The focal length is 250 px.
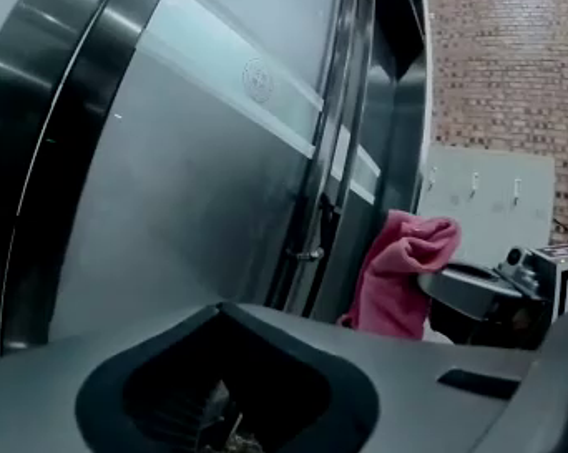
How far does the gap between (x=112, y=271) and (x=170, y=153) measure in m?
0.29

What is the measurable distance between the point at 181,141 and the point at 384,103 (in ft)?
4.56

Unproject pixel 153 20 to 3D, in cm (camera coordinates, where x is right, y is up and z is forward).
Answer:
(-25.1, 41.9, 35.3)

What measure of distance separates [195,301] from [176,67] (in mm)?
596

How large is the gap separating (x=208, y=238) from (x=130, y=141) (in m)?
0.32

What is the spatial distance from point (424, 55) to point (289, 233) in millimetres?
1791

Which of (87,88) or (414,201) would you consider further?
(414,201)

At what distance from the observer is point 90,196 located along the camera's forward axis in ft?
1.24

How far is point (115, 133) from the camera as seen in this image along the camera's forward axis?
37.9cm

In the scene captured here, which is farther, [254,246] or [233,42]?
[254,246]

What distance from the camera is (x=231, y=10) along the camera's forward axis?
19.26 inches

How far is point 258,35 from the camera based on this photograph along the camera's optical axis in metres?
0.58

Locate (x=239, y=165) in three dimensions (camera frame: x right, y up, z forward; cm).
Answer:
(-11.6, 16.5, 65.5)

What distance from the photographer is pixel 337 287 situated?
4.444ft

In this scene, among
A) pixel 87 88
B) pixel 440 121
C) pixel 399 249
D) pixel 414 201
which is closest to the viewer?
pixel 399 249

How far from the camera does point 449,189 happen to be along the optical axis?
5.136ft

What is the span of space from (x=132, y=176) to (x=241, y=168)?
0.997ft

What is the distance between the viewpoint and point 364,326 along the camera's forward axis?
261 mm

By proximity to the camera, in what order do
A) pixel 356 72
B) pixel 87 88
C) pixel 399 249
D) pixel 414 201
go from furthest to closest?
pixel 414 201
pixel 356 72
pixel 87 88
pixel 399 249

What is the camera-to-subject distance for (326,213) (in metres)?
0.90

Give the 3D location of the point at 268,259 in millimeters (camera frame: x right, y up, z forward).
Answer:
(-51, -113, 866)

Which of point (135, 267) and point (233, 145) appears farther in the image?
point (233, 145)

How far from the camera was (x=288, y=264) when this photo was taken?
91.1 cm
